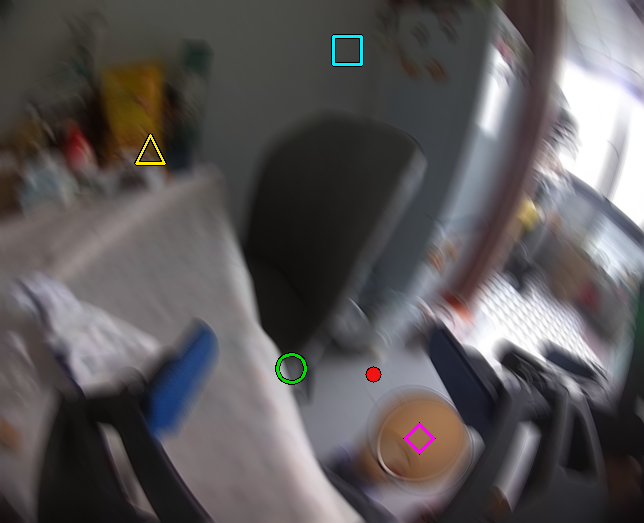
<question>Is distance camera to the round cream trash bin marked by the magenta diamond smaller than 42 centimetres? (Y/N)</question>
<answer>N</answer>
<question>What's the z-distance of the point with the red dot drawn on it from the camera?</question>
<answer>101.3 centimetres</answer>
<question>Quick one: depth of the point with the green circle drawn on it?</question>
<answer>56.3 centimetres</answer>
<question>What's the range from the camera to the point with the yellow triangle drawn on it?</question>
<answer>60.0 centimetres</answer>
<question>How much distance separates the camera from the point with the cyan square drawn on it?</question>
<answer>82.7 centimetres</answer>
